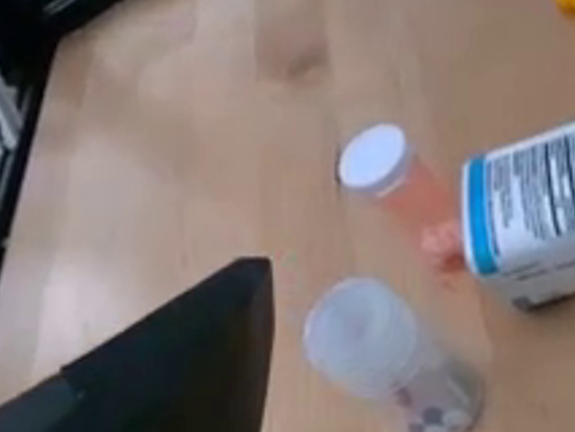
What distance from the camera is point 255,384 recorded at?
0.321 feet

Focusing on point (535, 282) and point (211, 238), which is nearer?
point (535, 282)

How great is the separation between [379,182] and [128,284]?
20.4 cm

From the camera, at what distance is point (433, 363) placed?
0.275 metres

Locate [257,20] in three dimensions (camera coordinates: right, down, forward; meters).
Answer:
(-0.017, -0.121, 0.541)

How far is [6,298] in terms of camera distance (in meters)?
0.528

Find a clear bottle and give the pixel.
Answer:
(379, 360)

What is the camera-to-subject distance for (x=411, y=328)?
266mm

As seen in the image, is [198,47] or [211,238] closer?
[211,238]

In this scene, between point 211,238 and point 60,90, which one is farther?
point 60,90

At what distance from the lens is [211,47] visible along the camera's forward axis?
0.554 metres

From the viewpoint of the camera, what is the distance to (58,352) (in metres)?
0.463

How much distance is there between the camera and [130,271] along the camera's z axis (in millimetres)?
464

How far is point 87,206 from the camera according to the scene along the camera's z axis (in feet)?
1.744

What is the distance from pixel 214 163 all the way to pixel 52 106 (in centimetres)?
22.3

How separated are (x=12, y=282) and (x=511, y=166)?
1.124ft

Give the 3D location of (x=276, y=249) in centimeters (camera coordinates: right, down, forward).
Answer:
(-0.3, 1.5, 40.2)

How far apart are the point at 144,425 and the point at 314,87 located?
398 mm
